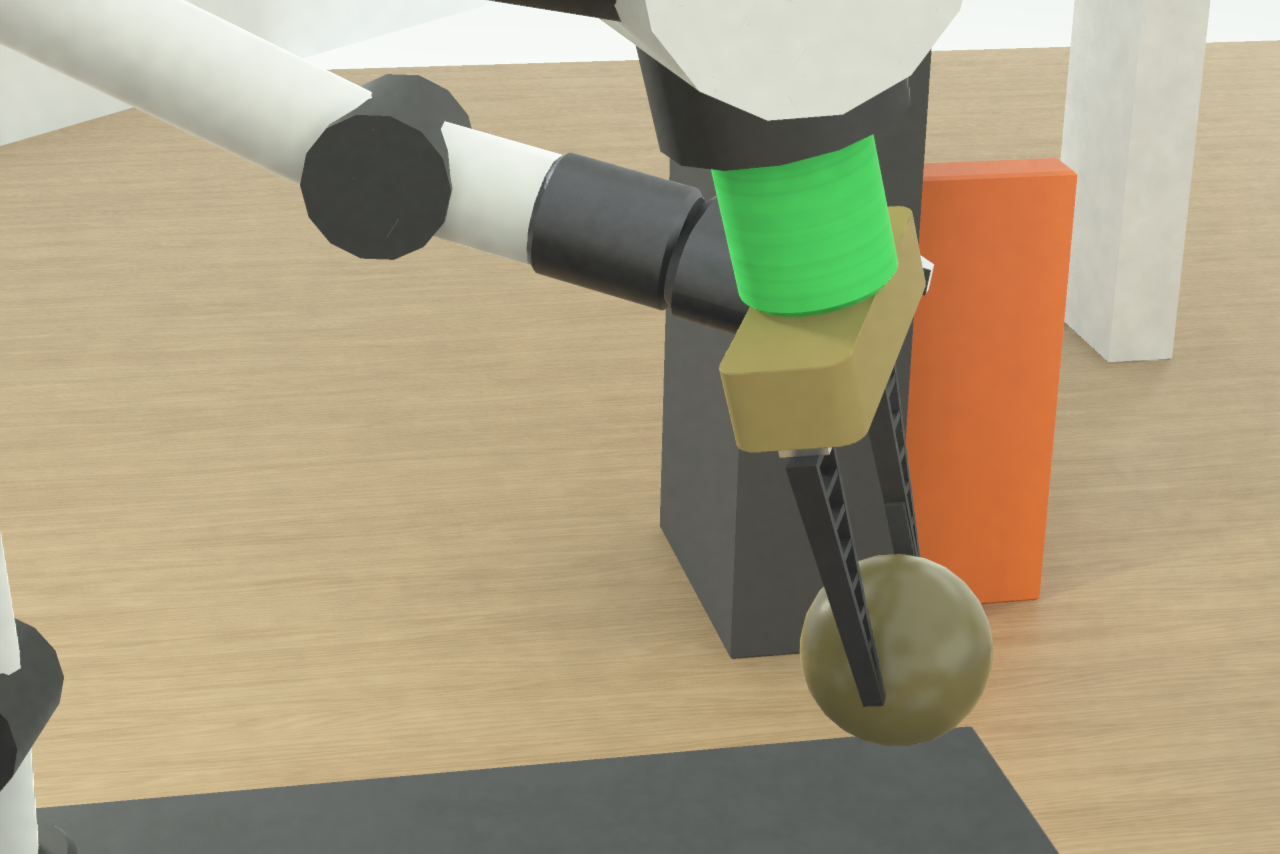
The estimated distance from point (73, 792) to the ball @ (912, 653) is 1.97m.
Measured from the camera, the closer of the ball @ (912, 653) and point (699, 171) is the ball @ (912, 653).
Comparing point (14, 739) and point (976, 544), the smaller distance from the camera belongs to point (14, 739).
